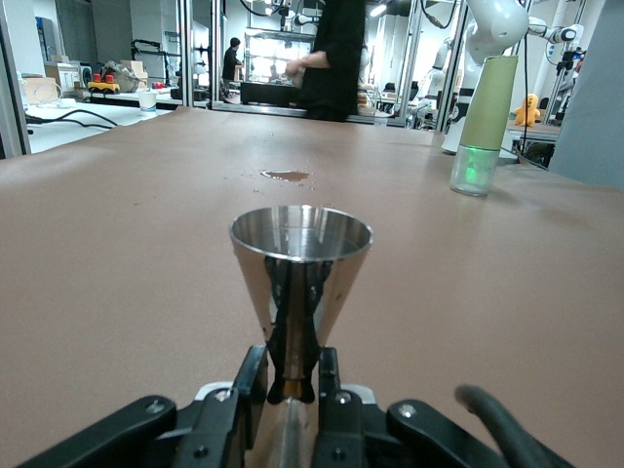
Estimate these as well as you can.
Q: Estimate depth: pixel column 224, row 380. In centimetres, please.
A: 21.7 centimetres
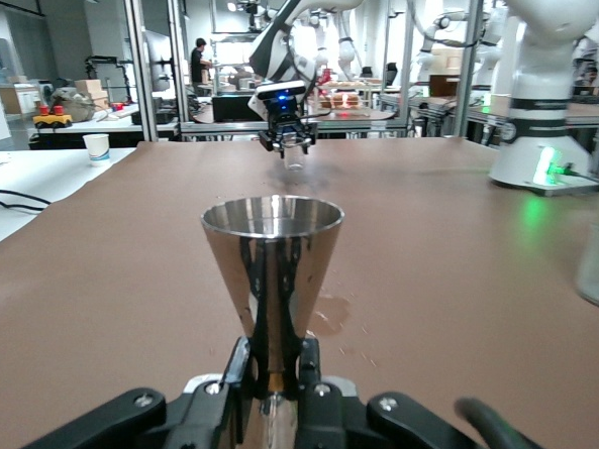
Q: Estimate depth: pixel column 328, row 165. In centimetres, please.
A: 107.6 centimetres
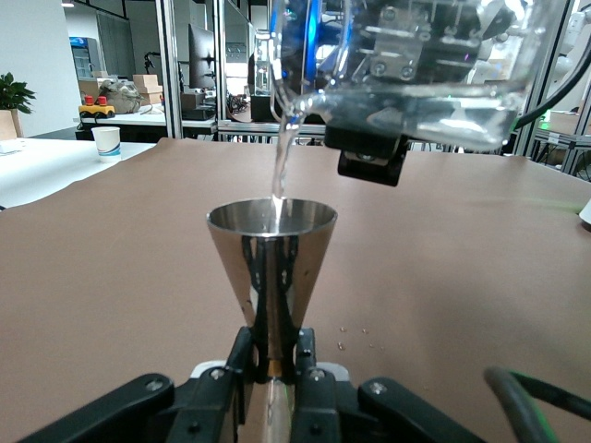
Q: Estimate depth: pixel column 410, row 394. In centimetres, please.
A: 10.8 centimetres
